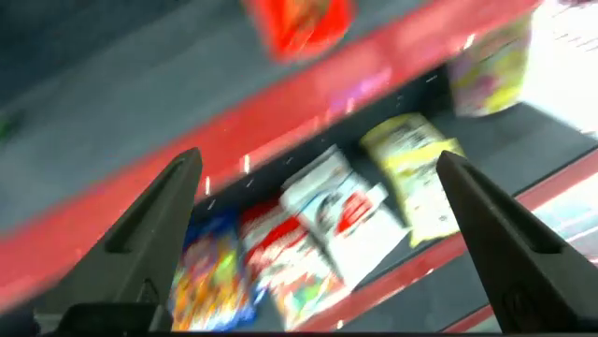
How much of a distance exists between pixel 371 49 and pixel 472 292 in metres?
0.82

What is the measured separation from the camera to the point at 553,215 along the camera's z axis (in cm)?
94.5

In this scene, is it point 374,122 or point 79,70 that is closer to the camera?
point 79,70

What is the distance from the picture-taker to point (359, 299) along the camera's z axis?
1.705 ft

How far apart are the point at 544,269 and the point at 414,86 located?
26.27 inches

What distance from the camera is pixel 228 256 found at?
59.7 cm

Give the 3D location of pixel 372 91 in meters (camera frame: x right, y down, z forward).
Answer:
(0.053, -0.060, 0.222)

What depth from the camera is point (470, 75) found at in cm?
60.4

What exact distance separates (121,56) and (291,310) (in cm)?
44.9

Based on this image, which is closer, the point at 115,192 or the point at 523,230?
the point at 523,230

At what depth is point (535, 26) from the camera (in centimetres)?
57.7

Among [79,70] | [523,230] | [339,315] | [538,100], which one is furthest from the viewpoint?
[538,100]

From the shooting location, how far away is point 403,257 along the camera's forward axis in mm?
522

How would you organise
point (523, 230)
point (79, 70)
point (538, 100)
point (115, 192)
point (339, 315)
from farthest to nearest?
point (538, 100)
point (339, 315)
point (79, 70)
point (115, 192)
point (523, 230)

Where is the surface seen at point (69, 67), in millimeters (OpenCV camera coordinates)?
(-312, -144, 414)

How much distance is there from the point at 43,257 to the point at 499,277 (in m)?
0.27

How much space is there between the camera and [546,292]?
0.07m

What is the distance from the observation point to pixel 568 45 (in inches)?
22.09

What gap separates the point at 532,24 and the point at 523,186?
1.013 feet

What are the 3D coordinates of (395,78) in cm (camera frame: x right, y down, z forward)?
(7.0, -6.9, 22.2)

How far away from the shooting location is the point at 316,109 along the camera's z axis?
219mm

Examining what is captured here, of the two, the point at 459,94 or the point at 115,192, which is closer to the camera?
the point at 115,192
